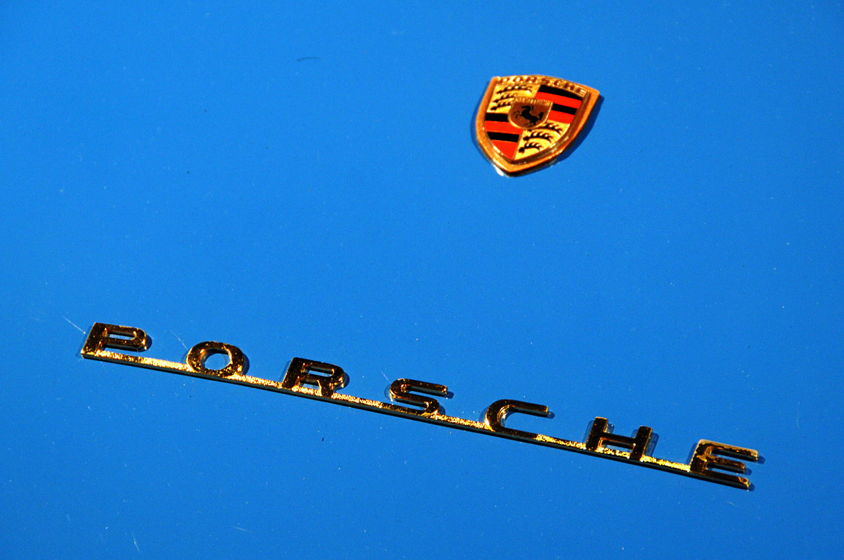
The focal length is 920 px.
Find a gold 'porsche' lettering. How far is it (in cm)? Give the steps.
Position in the image: (421, 404)
Opposite edges: (87, 338), (745, 470)
Span in the image = √((745 - 87)² + (470 - 338)²) = 671 px
Real span ≈ 27.3 cm
Distance = focal length × real span / span in the image = 920 × 27.3 / 671 = 37.4 cm
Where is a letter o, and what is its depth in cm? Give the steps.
Position in the image: (216, 349)
Opposite edges: (187, 355), (244, 362)
Span in the image = √((244 - 187)² + (362 - 355)²) = 57 px
Real span ≈ 2.5 cm
Distance = focal length × real span / span in the image = 920 × 2.5 / 57 = 40.4 cm
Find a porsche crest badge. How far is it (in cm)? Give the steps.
Position in the image: (531, 120)
Opposite edges: (478, 142), (597, 91)
Span in the image = √((597 - 478)² + (142 - 91)²) = 129 px
Real span ≈ 5.7 cm
Distance = focal length × real span / span in the image = 920 × 5.7 / 129 = 40.7 cm
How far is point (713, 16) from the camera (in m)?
0.415
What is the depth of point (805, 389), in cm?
35.7
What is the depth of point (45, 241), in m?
0.419
